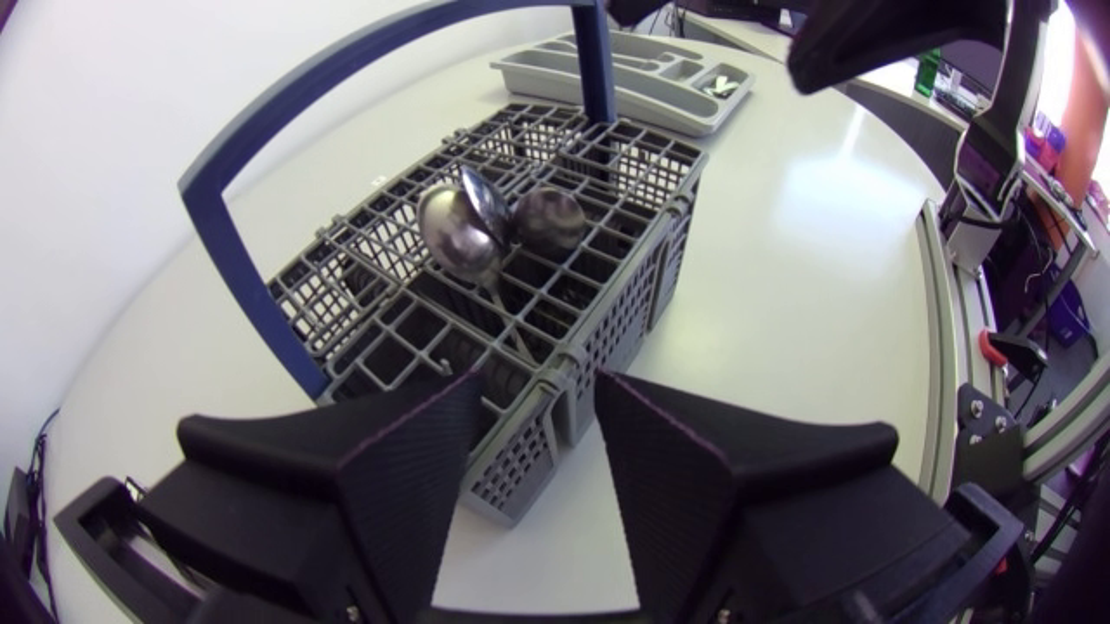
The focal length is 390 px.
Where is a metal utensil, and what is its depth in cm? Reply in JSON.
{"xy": [460, 243], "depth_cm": 14.0}
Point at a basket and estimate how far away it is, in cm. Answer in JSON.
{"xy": [394, 326], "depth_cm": 14.6}
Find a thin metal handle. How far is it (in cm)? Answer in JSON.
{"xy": [372, 42], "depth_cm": 9.1}
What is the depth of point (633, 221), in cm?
17.7
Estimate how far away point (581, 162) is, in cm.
20.6
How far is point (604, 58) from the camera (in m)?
0.20
